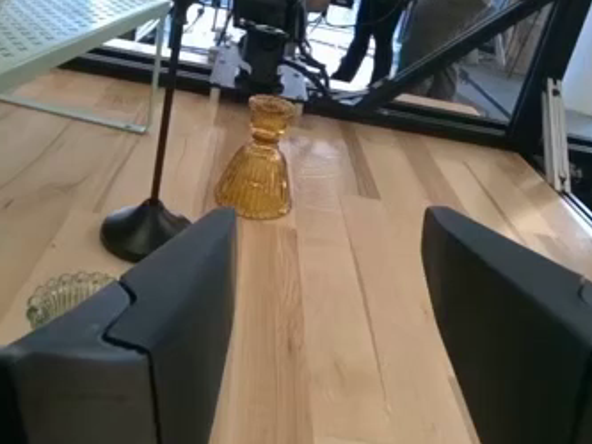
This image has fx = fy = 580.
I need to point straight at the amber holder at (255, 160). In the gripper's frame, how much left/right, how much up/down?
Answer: 3.5 centimeters left and 14.0 centimeters down
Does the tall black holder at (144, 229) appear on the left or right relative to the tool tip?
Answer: Left
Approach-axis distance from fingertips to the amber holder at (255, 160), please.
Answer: 38.2 centimeters
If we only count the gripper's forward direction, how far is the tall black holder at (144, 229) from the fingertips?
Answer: 28.1 centimeters
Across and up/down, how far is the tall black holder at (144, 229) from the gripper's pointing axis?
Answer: 11.2 centimeters left and 15.4 centimeters down
